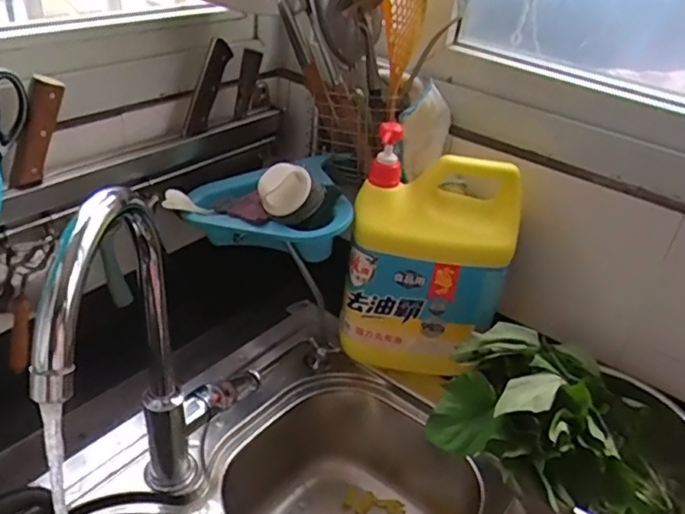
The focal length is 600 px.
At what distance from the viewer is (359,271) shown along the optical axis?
2.466 feet

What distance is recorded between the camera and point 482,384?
64.1 cm

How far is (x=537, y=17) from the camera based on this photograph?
973mm

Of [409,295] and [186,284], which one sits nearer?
[409,295]

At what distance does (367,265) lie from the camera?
74.0 centimetres

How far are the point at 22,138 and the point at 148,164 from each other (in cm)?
19.0

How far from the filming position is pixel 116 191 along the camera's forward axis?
0.44 meters

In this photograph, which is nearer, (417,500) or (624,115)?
(624,115)

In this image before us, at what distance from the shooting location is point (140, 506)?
640 mm

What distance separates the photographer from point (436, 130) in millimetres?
783

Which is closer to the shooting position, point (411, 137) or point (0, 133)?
point (0, 133)

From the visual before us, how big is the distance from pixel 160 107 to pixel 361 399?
468mm

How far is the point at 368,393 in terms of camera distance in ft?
2.68

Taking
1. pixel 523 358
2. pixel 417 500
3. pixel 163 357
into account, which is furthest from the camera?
pixel 417 500

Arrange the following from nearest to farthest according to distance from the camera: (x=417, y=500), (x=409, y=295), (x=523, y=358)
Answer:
(x=523, y=358) → (x=409, y=295) → (x=417, y=500)

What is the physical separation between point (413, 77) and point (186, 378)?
488mm

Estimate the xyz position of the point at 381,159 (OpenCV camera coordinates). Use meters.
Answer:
(0.046, -0.117, 0.721)

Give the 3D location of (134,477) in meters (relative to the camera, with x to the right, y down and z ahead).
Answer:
(-0.233, 0.246, 0.673)

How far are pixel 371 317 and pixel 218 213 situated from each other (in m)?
0.23

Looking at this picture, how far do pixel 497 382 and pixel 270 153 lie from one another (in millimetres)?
494

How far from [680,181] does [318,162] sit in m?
0.44

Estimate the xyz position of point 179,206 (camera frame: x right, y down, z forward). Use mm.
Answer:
(-204, -64, 755)

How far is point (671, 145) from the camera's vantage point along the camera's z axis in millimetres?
654
